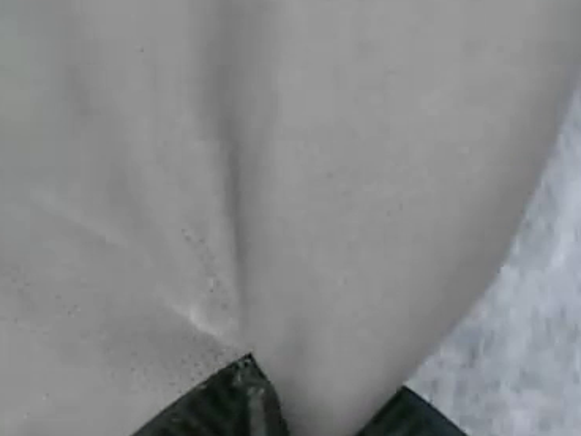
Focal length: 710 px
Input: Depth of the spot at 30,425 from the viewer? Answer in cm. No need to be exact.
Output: 14 centimeters
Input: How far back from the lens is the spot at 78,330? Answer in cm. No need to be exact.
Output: 14 centimeters
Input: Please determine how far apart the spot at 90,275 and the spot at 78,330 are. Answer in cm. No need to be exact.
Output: 1 centimeter
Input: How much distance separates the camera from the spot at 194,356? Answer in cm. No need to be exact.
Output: 14 centimeters
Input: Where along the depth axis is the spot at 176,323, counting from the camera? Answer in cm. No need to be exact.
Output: 14 centimeters
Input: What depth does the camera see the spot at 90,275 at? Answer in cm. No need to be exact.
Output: 14 centimeters
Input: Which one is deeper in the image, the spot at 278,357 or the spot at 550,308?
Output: the spot at 550,308
